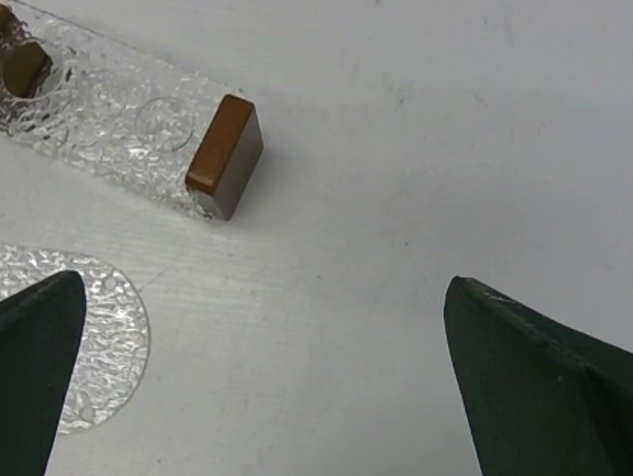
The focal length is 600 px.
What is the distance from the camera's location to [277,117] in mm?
415

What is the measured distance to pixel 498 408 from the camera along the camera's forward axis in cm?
11.9

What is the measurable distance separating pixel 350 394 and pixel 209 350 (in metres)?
0.09

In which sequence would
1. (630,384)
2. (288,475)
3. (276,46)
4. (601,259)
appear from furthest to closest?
1. (276,46)
2. (601,259)
3. (288,475)
4. (630,384)

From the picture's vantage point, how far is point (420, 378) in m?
0.38

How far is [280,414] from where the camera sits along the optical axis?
0.38 meters

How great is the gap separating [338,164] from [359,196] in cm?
2.6

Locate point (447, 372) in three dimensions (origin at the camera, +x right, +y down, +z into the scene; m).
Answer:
(0.082, 0.084, 0.385)

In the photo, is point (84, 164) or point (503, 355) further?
point (84, 164)

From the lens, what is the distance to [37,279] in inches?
15.41

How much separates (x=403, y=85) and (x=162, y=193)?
0.18 metres

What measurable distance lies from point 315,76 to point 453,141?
4.18 inches

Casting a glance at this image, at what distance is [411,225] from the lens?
40.2cm

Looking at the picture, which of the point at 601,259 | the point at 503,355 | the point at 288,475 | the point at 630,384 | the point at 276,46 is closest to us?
the point at 630,384

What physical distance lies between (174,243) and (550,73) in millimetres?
286

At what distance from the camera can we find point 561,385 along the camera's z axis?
94mm

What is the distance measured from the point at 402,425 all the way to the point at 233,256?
150 millimetres

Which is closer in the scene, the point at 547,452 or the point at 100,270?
the point at 547,452

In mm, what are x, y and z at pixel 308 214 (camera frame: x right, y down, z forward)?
(-6, -16, 403)

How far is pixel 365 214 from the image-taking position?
403mm

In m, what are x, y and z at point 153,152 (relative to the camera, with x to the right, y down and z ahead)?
(-0.113, -0.059, 0.404)

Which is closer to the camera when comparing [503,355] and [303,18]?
[503,355]

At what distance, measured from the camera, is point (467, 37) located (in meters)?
0.43
